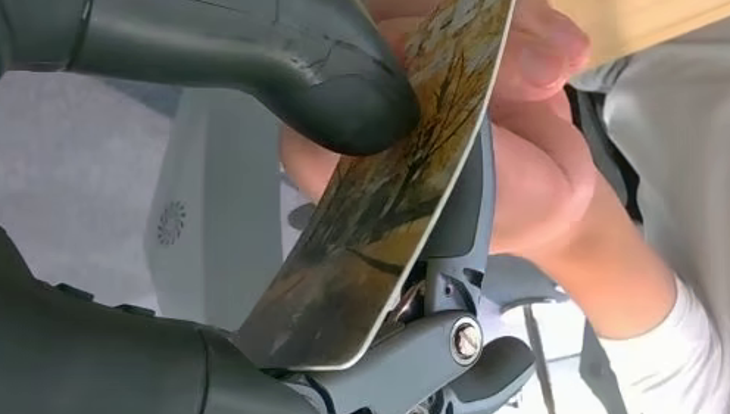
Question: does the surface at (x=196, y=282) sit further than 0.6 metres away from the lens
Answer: yes

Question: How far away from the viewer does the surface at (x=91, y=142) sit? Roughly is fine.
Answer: 1.9 metres

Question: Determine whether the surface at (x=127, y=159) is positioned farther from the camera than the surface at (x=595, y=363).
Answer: no

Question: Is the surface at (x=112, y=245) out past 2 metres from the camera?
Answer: yes

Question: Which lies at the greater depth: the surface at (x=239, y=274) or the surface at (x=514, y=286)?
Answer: the surface at (x=514, y=286)

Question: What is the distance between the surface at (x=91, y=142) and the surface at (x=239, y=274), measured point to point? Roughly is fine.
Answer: 1.0 metres

